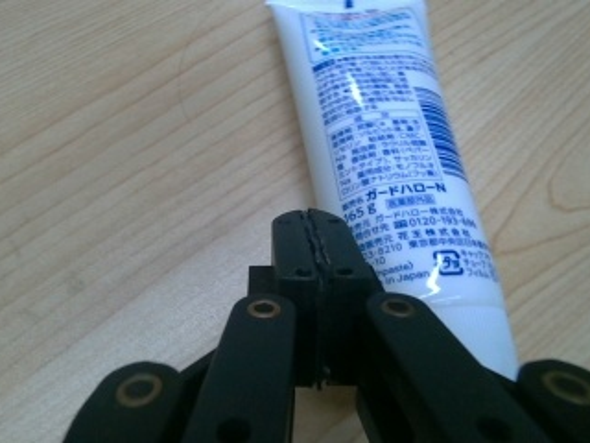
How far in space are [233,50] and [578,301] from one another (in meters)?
0.147

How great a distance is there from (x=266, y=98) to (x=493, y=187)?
85 mm

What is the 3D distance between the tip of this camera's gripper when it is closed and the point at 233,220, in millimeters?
30

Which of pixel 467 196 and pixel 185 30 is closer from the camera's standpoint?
pixel 467 196

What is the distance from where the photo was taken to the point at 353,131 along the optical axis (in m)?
0.111

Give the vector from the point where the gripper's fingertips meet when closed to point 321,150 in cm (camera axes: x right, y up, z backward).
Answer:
(0.7, 2.8, -0.3)

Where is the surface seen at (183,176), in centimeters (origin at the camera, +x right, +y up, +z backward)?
(-3.9, 1.6, -13.8)

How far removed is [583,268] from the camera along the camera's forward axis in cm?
13.3

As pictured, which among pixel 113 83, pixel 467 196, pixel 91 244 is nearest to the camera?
pixel 467 196

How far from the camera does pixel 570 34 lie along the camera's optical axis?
0.541ft

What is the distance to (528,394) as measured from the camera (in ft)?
0.192

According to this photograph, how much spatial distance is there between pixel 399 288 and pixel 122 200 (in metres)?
0.096

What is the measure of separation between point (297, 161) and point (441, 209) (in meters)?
0.057

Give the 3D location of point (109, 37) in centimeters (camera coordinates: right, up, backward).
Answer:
(-7.6, 7.5, -15.7)

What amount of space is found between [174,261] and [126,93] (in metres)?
0.070

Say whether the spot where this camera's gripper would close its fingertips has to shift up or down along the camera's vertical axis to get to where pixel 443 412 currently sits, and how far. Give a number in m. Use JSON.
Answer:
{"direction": "down", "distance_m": 0.016}

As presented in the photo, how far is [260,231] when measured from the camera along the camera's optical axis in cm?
13.2

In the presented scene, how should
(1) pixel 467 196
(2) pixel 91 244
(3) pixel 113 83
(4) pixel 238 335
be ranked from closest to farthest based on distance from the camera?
(4) pixel 238 335 → (1) pixel 467 196 → (2) pixel 91 244 → (3) pixel 113 83

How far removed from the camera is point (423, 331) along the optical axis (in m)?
0.066

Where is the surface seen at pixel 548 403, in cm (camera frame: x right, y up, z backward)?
(3.4, -2.4, -5.6)

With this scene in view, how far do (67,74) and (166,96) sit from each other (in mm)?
42

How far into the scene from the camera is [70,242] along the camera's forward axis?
0.420ft

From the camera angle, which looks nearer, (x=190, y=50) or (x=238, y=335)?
(x=238, y=335)

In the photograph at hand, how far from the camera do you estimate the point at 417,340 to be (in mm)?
64

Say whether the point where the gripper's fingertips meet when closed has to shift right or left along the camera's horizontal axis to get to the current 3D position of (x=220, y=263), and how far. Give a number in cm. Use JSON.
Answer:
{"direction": "left", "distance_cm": 2.5}

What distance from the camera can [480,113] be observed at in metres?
0.150

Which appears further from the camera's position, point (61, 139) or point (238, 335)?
point (61, 139)
